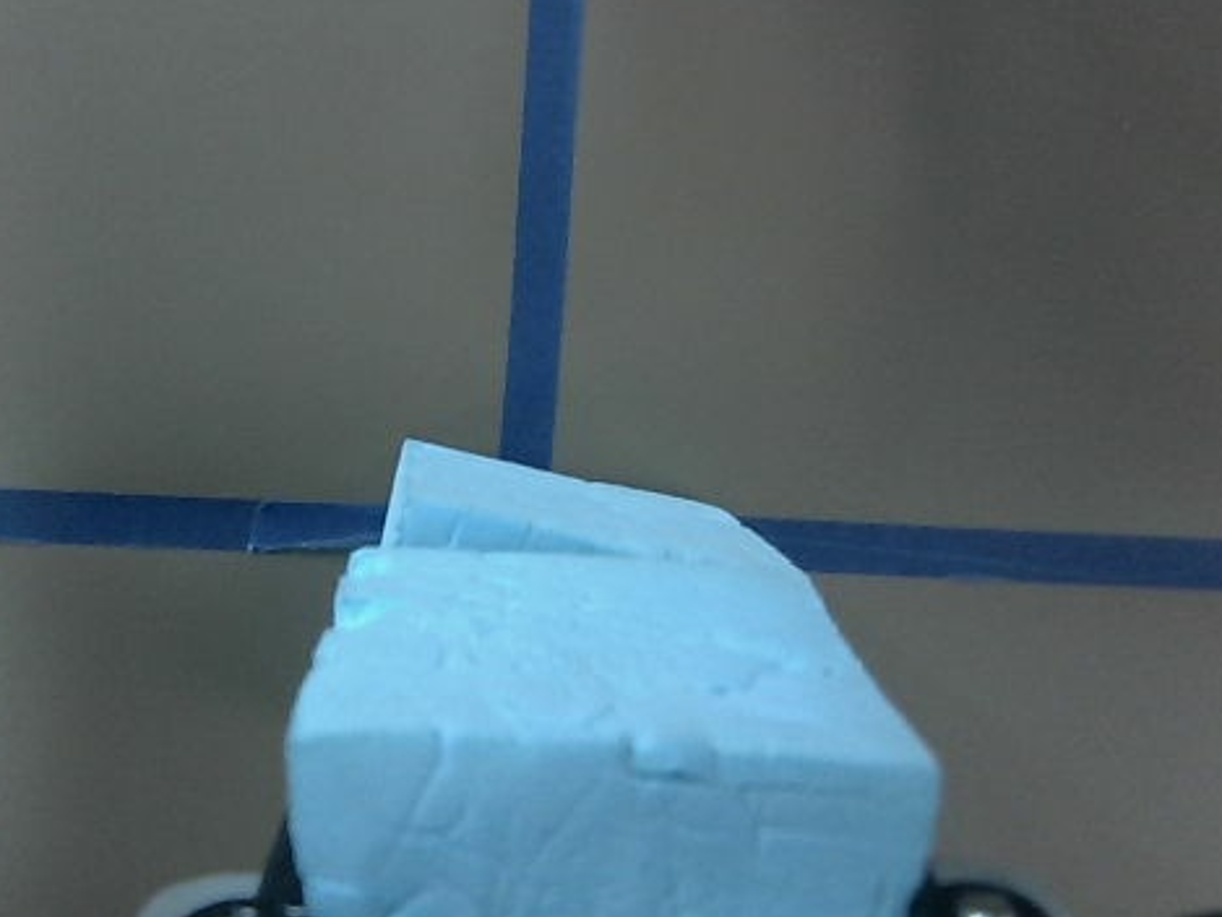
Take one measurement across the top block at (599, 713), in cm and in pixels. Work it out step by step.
Actual span ≈ 6.7 cm
Endpoints: (293, 713), (897, 713)
Apparent span = 897 − 293 = 604 px
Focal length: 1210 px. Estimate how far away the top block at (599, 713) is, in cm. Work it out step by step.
Depth = focal length × actual span ÷ apparent span = 1210 × 6.7 ÷ 604 = 13.4 cm
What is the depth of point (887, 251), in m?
0.230
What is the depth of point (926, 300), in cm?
23.0
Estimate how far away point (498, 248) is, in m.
0.227
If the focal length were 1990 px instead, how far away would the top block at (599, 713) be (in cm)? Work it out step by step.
Depth = focal length × actual span ÷ apparent span = 1990 × 6.7 ÷ 604 = 22.1 cm
